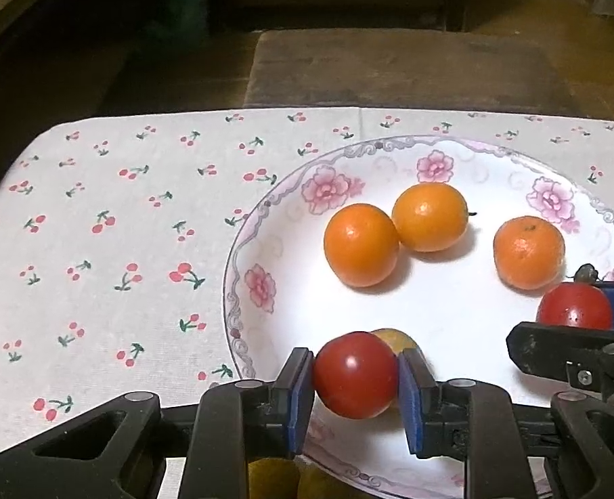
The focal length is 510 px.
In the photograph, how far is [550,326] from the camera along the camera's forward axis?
14.6 cm

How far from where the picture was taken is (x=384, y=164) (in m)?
0.251

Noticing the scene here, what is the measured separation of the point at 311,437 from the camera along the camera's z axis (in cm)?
15.6

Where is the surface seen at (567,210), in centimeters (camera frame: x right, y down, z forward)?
(12.8, -1.9, 22.6)

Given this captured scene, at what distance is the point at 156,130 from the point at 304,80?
0.422ft

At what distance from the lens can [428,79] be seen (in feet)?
1.241

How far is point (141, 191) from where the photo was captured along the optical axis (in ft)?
0.928

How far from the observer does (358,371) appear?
14.2 cm

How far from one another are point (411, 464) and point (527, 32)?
112.5cm

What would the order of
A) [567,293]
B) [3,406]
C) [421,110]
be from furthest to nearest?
[421,110] > [3,406] > [567,293]

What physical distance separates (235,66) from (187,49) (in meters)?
0.114

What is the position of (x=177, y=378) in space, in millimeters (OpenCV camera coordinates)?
(-55, 54, 204)

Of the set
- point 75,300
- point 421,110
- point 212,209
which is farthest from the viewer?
point 421,110

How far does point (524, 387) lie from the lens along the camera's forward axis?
185mm

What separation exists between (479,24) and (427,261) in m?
1.001

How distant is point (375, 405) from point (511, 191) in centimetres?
15.1

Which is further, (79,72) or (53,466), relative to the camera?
(79,72)

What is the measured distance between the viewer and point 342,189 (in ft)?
0.806

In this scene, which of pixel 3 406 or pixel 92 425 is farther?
pixel 3 406

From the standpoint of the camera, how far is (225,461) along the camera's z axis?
0.075 meters

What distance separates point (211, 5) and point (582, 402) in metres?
1.033

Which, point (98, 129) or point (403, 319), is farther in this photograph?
point (98, 129)

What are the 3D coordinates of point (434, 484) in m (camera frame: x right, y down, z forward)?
(0.039, 0.076, 0.146)
